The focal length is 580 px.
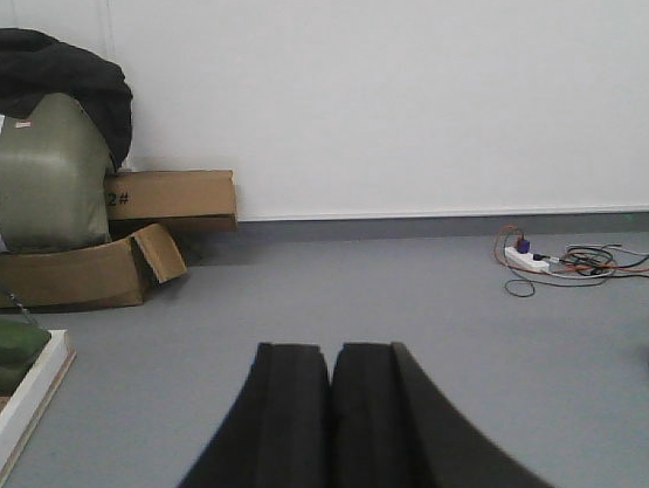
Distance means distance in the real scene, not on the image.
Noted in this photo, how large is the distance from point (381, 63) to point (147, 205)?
1074 millimetres

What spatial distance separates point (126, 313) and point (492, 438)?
125.6 centimetres

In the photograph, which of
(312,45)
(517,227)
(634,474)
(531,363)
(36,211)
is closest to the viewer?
(634,474)

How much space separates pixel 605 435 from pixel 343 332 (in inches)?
30.97

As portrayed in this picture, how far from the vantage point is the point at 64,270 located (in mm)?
1917

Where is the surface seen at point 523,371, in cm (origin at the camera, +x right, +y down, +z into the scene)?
(57.0, 36.5, 167.0)

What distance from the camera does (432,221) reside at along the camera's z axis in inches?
102.35

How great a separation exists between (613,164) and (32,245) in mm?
2343

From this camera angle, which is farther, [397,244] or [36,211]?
[397,244]

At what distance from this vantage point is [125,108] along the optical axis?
213.7 centimetres

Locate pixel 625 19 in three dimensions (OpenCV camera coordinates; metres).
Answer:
(1.210, -0.906, 2.318)

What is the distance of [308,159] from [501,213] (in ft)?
2.963

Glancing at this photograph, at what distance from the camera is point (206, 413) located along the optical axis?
4.932ft

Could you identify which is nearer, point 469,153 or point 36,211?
point 36,211

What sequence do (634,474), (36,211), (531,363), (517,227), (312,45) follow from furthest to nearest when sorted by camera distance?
1. (517,227)
2. (312,45)
3. (36,211)
4. (531,363)
5. (634,474)

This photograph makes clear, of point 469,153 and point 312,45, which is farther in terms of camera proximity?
point 469,153

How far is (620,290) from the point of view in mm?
2146

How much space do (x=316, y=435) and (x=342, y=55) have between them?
2.342 m

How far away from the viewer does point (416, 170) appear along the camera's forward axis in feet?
8.239

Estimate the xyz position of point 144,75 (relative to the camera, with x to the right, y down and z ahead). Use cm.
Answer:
(-70.9, -66.6, 229.0)

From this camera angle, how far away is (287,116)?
7.821ft

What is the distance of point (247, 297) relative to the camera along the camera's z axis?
2.096 meters

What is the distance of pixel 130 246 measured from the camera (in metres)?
1.984
